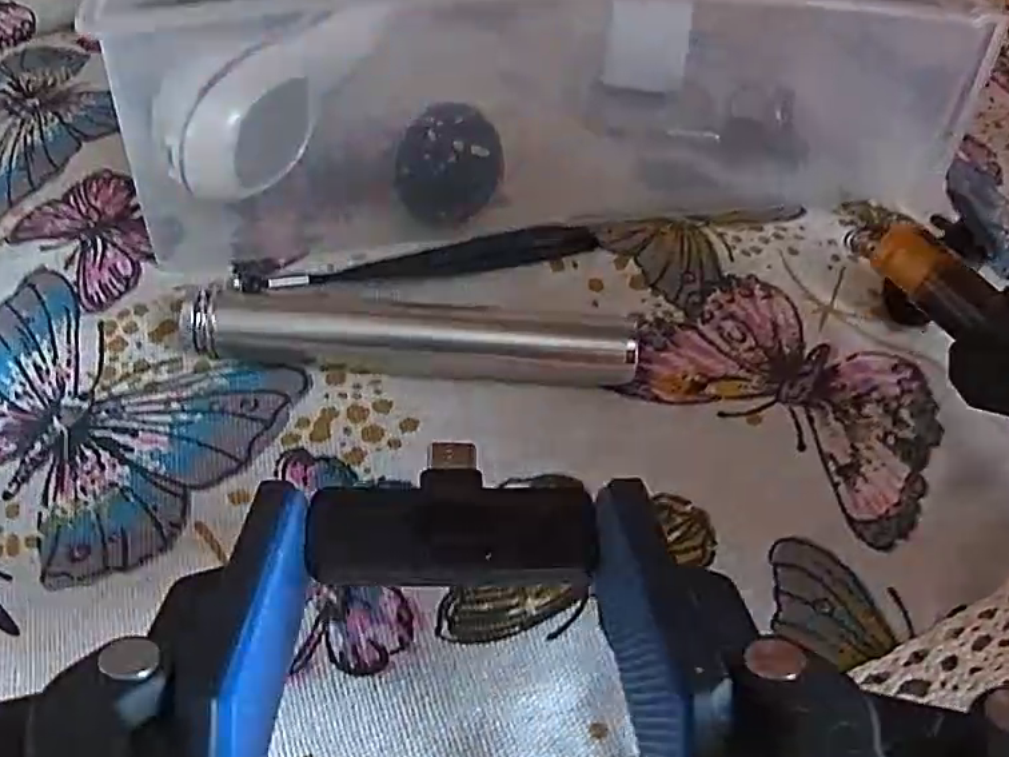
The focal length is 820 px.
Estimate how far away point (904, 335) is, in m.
0.203
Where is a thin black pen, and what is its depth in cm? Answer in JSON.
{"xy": [522, 246], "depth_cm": 21.4}
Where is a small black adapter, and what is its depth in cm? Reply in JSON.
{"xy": [450, 534], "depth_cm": 11.6}
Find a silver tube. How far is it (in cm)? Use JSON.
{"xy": [414, 343], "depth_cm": 18.3}
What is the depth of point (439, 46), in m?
0.181
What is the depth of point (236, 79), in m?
0.177
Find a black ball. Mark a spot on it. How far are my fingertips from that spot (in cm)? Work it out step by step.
Where the fingertips would meet: pixel (453, 509), depth ≈ 13.1 cm
Black ball: pixel (446, 162), depth ≈ 20.6 cm
Forward = object depth − fingertip depth = 20.6 − 13.1 = 7.5 cm
Right of the fingertips ≈ -0.2 cm
Down from the fingertips ≈ -6.9 cm
Distance = √(forward² + right² + down²) = √(7.5² + (-0.2)² + (-6.9)²) = 10.2 cm
